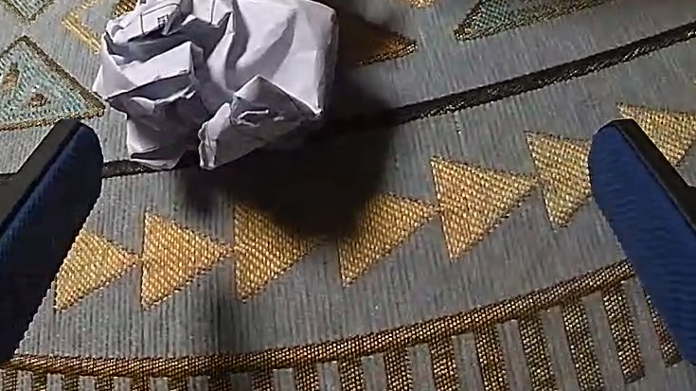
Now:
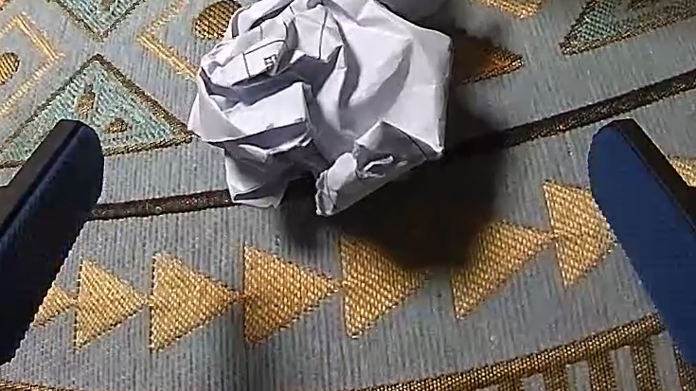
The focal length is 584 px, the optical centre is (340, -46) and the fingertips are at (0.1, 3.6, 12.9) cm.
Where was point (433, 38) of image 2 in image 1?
[317, 9]
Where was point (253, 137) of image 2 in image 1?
[143, 89]
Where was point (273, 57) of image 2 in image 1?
[166, 17]
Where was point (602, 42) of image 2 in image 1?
[496, 29]
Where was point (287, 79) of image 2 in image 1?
[178, 39]
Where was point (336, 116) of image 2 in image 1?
[223, 77]
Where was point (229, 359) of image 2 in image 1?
[126, 320]
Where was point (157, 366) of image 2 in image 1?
[60, 327]
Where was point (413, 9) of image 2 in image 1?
out of view
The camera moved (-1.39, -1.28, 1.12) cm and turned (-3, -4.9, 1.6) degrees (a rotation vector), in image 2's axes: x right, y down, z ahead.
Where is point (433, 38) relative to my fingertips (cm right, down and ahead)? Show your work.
Match in image 1: (317, 9)
Lens distortion: small
With the camera's turn undone = (317, 9) rotated by (3, 4.9, -1.6) degrees = (368, -22)
Parallax in x = 368 - 433 = -65 px
Pixels from centre = 368 - 340 = 28 px
Depth = (focal length · move right - pixels from centre · move ahead) / parallax = (584 · (-1.39) - 28 · 1.12) / (-65) = (-811.76 - 31.36) / (-65) = -843.12 / (-65) = 13.0 cm
Right of the camera = (x - centre x) · depth / focal length = (433 - 340) · 13.0 / 584 = 2.1 cm
Down from the camera = (y - centre y) · depth / focal length = (38 - (-46)) · 13.0 / 584 = 1.9 cm
Offset = (right, down, depth) - fingertips = (2.1, 1.9, 13.0) - (0.1, 3.6, 12.9) = (2.0, -1.7, 0.1) cm
Between the fingers? maybe
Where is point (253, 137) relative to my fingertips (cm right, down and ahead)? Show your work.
Match in image 1: (143, 89)
Lens distortion: large, but it mostly cancels out here
With the camera's turn undone = (143, 89) rotated by (3, 4.9, -1.6) degrees = (202, 59)
Parallax in y = 59 - 137 = -78 px
Pixels from centre = 59 - (-46) = 105 px
Depth = (focal length · move down - pixels from centre · move ahead) / parallax = (584 · (-1.28) - 105 · 1.12) / (-78) = (-747.52 - 117.6) / (-78) = -865.12 / (-78) = 11.1 cm
Right of the camera = (x - centre x) · depth / focal length = (253 - 340) · 11.1 / 584 = -1.7 cm
Down from the camera = (y - centre y) · depth / focal length = (137 - (-46)) · 11.1 / 584 = 3.5 cm
Offset = (right, down, depth) - fingertips = (-1.7, 3.5, 11.1) - (0.1, 3.6, 12.9) = (-1.8, -0.1, -1.8) cm
Between the fingers? yes
